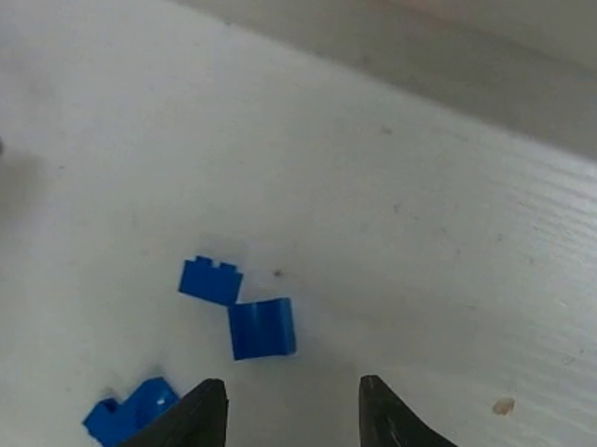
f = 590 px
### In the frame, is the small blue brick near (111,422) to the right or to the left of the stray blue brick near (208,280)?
left

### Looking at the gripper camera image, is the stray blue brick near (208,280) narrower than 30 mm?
yes

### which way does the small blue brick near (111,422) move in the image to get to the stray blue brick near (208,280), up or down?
up

